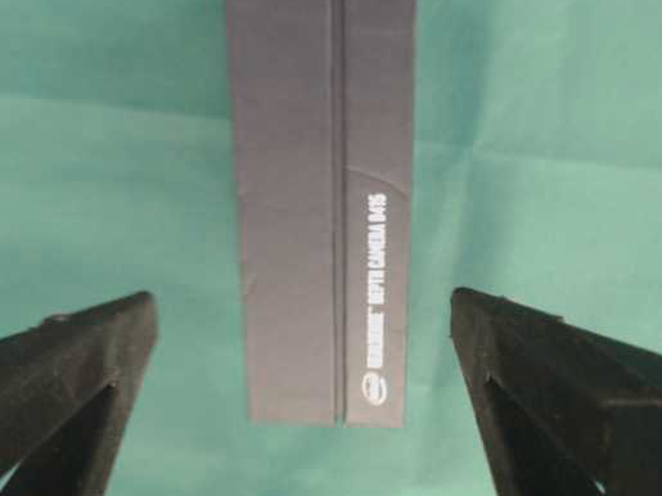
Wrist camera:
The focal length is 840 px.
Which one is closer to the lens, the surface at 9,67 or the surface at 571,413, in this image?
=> the surface at 571,413
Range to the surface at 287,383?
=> about 0.282 m
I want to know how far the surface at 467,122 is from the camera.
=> about 0.334 m
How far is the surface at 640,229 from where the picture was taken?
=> about 0.343 m
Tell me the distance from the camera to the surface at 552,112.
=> about 0.330 m
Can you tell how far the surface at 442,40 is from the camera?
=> about 0.324 m
